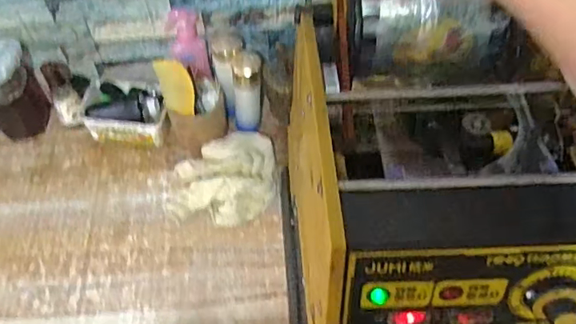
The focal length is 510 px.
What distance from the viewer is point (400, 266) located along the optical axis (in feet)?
1.148

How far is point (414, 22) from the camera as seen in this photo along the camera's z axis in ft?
1.350

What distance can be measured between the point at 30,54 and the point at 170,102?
24.6 centimetres

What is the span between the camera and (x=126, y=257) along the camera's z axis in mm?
740

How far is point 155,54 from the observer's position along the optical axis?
2.663 ft

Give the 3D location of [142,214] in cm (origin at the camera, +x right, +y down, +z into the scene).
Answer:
(-22.5, 8.2, 77.8)

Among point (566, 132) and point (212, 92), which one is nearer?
point (566, 132)

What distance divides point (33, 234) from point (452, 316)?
0.626 meters

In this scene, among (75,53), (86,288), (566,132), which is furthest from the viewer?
(75,53)

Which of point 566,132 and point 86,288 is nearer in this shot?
point 566,132

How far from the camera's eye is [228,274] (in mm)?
732

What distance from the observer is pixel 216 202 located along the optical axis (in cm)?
76.3

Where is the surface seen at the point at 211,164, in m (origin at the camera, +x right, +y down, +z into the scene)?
(-0.118, 0.004, 0.776)

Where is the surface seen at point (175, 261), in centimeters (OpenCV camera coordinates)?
(-16.5, 14.5, 74.2)

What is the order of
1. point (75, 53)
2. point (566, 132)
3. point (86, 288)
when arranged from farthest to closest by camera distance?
point (75, 53) > point (86, 288) > point (566, 132)

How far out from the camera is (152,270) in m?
0.731

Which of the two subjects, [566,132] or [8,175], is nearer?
[566,132]

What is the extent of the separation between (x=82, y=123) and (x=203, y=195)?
0.822 feet

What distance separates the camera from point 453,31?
0.424m

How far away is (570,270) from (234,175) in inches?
19.88

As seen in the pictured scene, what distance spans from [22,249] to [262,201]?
1.195 ft

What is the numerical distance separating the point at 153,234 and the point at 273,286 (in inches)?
7.79

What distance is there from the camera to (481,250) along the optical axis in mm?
344
